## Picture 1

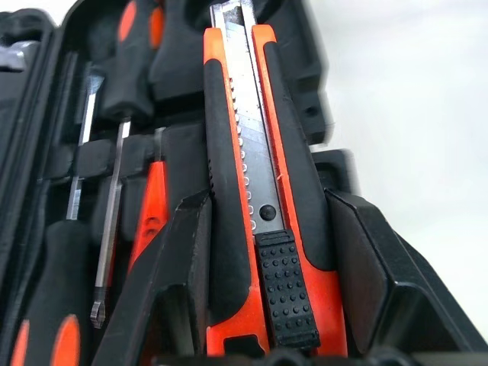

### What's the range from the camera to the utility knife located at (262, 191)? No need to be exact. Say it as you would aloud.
one hundred five millimetres

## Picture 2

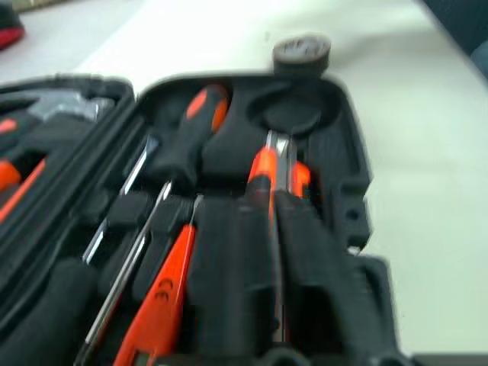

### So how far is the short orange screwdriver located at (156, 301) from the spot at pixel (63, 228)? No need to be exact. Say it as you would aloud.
sixty-four millimetres

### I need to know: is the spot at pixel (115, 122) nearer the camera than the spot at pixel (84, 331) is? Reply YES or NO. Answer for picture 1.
NO

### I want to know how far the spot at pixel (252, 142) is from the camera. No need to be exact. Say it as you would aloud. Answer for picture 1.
one hundred fifteen millimetres

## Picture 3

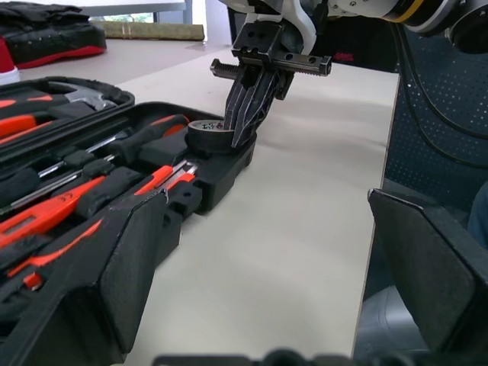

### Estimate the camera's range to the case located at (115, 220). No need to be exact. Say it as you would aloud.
seventy-four millimetres

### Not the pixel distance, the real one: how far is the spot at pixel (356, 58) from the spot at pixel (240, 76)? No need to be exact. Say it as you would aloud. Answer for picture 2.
one hundred twenty-eight millimetres

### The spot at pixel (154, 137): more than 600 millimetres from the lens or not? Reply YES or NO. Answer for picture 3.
NO

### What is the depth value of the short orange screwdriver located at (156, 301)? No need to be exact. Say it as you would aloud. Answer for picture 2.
one hundred seven millimetres

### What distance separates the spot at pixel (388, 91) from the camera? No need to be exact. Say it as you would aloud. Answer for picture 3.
five hundred eleven millimetres

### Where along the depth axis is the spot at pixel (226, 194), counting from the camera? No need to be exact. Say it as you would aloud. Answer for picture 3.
two hundred forty millimetres

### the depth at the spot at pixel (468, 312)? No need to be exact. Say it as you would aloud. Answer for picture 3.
sixty-one millimetres

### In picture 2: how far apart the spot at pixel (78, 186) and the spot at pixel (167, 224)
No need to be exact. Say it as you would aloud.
fifty-two millimetres

